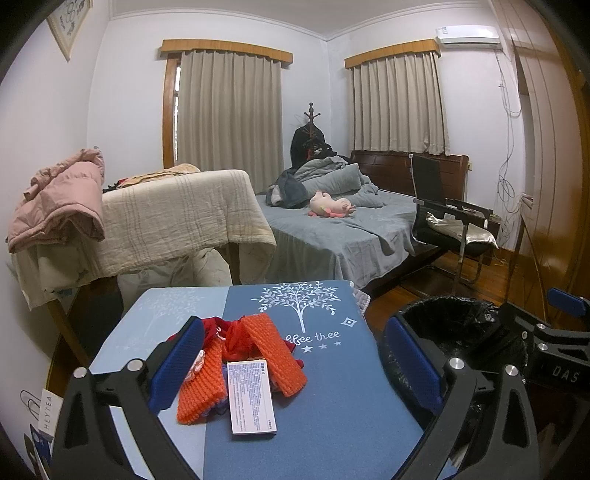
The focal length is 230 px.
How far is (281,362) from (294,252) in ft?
3.198

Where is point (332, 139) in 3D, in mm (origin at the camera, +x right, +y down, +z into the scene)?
(612, -1824, 3334)

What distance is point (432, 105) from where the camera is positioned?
186.5 cm

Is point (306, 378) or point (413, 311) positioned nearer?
point (306, 378)

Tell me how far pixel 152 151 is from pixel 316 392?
108.87 inches

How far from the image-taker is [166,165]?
2190 mm

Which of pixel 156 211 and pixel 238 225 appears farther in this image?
pixel 238 225

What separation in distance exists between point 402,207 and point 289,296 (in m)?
1.619

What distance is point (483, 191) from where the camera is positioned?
5.809 ft

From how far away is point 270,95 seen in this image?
2.547 meters

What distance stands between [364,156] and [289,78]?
1.621 meters

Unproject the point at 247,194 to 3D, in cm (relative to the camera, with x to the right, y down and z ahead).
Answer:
(-17.5, -21.3, 80.9)

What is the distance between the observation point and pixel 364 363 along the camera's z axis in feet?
1.116

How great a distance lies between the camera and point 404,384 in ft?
0.877

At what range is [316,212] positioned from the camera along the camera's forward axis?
4.843ft

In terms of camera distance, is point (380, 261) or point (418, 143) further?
point (418, 143)

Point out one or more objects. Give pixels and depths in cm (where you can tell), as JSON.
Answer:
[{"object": "pink jacket", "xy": [59, 207]}, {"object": "blue tablecloth", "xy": [332, 388], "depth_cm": 29.9}, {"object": "white printed carton", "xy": [251, 397], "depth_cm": 24.0}]

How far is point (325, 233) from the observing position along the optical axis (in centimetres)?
111.2
